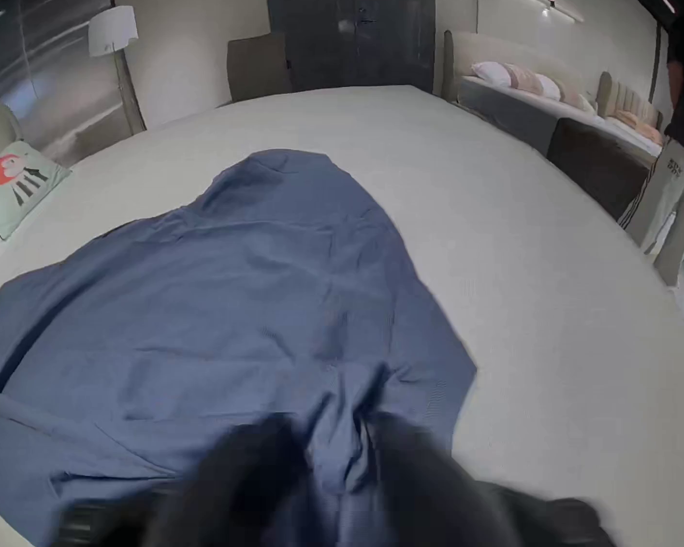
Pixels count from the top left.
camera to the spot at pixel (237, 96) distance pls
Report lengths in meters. Its depth is about 1.410 meters.
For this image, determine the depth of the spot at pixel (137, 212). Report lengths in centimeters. I'd estimate 31.5 centimeters.
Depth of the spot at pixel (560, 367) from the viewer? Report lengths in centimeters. It's 14.4 centimeters away.
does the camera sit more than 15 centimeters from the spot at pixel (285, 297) Yes
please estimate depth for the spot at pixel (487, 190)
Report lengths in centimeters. Somewhere near 30.4 centimeters.
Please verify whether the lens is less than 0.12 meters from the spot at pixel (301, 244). No
